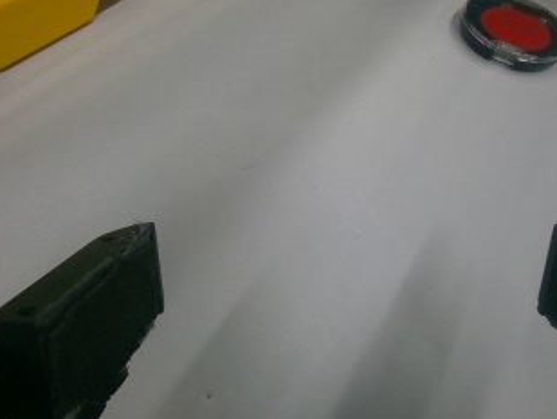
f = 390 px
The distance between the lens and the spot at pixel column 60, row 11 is 18 centimeters.
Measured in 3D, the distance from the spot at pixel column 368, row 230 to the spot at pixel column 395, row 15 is 14 centimeters.
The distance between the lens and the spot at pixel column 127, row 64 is 19 centimeters.
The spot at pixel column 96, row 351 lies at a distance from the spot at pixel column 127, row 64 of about 16 centimeters.
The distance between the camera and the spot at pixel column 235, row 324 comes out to 13 centimeters.
